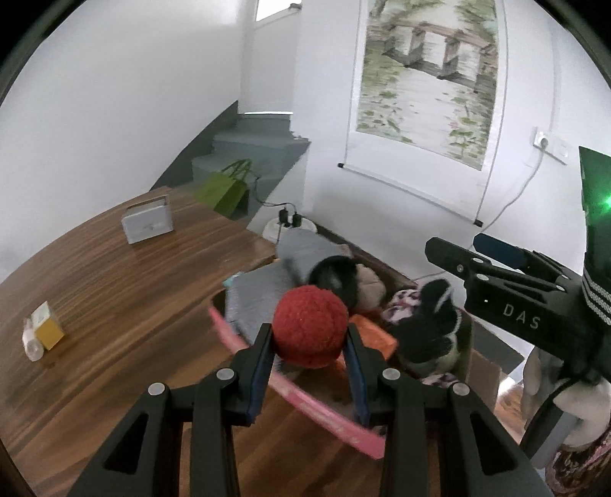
Prompt: Splitting the photo down the middle, which half would be safe to throw away if the grey tin near <147, 224> is needed, left or right?
Response: Right.

Prompt: Which one is the better candidate to be covered up by placing the other over it, the red fuzzy ball or the grey tin near <147, 224>?
Response: The red fuzzy ball.

Prompt: If the left arm grips the grey tin near <147, 224> across its width and the right arm grips the red fuzzy ball the same way, which arm's gripper is open narrower, right arm or left arm?
Response: Right arm.

